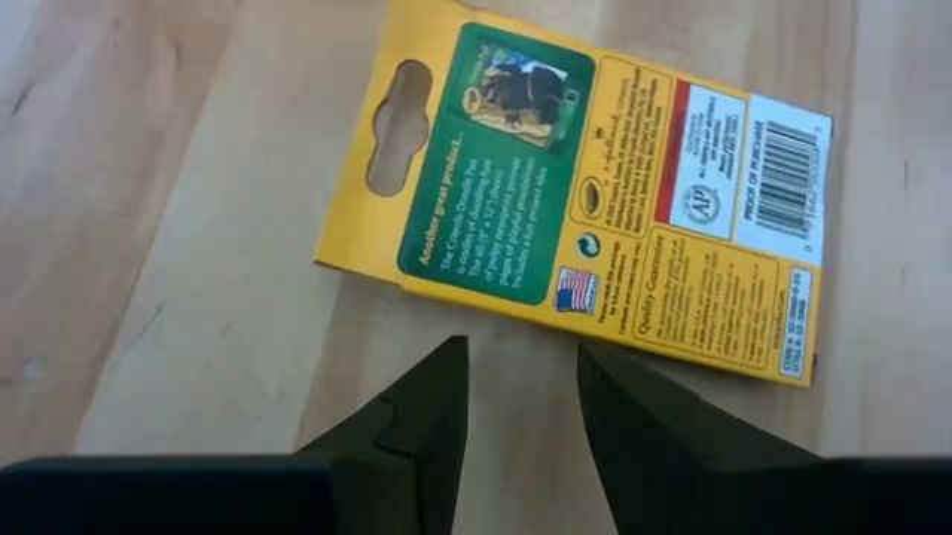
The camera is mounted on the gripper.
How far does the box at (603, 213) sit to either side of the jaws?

0.7 inches to the right

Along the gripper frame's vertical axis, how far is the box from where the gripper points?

1.2 inches up

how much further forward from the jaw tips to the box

0.5 inches

